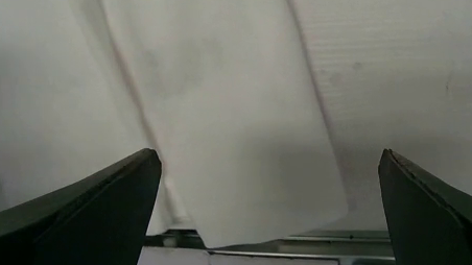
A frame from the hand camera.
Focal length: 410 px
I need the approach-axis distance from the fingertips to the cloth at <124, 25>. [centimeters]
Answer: Looks like 11.4 cm.
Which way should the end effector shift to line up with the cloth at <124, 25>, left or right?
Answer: Left for the cloth at <124, 25>.
